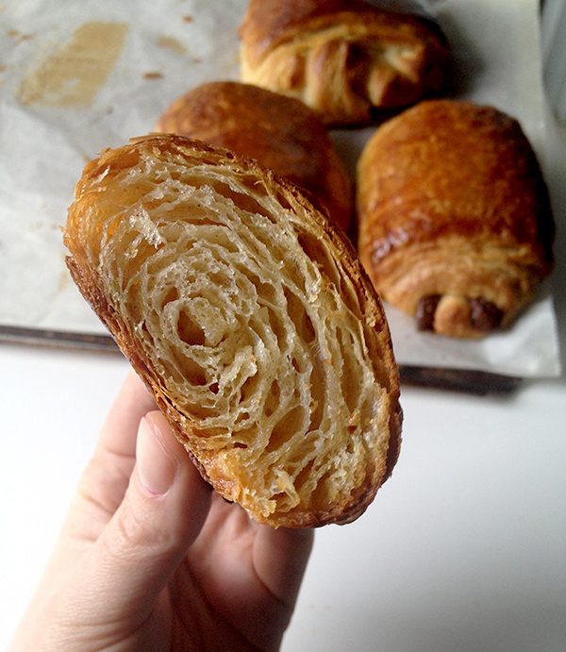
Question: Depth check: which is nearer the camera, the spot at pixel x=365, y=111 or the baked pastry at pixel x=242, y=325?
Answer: the baked pastry at pixel x=242, y=325

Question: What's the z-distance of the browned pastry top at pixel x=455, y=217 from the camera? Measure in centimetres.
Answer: 37 cm

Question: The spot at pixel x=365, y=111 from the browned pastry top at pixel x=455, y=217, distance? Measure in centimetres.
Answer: 9 cm

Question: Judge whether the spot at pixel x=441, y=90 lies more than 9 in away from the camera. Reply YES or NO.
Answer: YES

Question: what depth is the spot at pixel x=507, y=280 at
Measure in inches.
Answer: 15 in

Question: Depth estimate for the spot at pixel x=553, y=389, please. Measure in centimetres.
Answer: 38 cm

